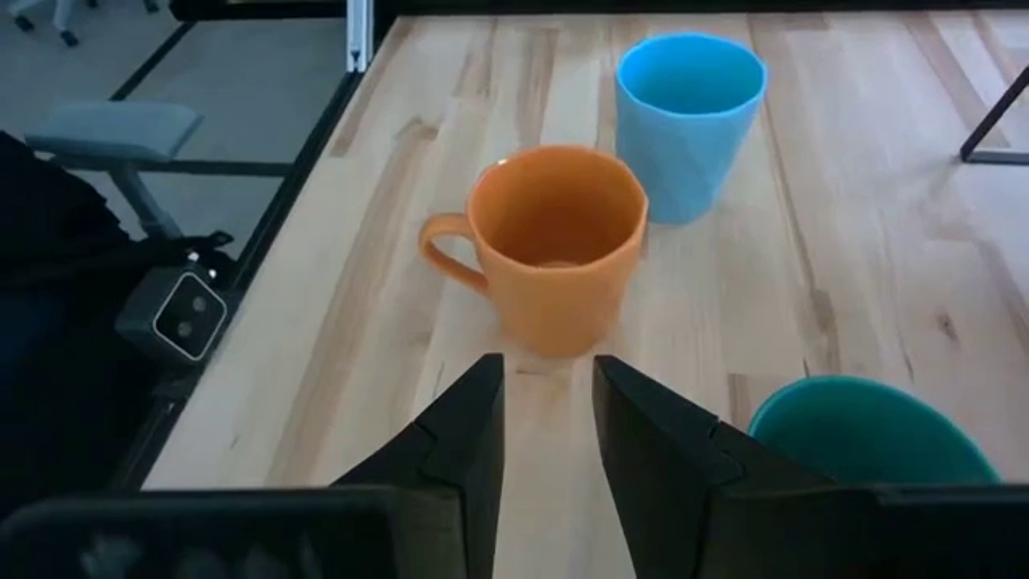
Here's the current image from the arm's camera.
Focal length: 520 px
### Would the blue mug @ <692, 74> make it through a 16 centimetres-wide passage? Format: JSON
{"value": true}

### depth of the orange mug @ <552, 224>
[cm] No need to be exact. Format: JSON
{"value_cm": 30}

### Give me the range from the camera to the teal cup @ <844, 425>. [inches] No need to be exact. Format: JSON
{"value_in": 8}

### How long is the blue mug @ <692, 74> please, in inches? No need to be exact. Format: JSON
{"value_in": 5}

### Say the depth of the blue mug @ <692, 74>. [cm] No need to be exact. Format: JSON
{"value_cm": 34}

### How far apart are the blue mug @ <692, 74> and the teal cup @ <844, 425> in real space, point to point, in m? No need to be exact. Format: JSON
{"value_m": 0.24}

